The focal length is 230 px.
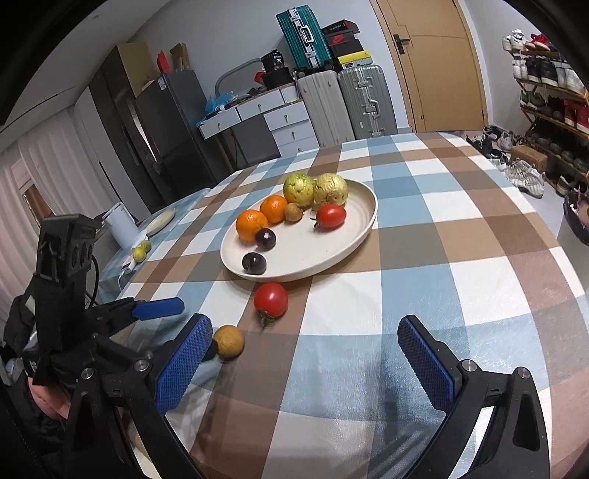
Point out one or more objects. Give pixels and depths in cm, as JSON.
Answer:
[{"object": "small yellow-green fruits", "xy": [142, 251], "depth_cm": 68.9}]

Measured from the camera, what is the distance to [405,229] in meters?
0.234

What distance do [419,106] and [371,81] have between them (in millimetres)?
1069

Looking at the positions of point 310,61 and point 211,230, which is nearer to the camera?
point 211,230

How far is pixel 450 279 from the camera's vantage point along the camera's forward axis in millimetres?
167

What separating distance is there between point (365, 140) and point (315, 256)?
0.459 m

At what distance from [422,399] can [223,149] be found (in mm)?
2711

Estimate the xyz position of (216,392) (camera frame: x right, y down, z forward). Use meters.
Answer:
(-0.076, 0.117, 0.156)

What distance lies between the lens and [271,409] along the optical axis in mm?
136

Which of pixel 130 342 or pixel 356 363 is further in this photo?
pixel 130 342

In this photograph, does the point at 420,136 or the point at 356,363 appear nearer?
the point at 356,363

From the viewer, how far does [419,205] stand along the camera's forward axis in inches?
10.18

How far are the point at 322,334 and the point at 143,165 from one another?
10.646 feet

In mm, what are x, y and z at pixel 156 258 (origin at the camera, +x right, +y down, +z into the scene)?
(-326, 8, 419)

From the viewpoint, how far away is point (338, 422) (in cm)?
11.7

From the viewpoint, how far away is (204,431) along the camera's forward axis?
5.03 inches

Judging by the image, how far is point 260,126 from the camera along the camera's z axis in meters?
2.228

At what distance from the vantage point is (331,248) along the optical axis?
24.4 cm
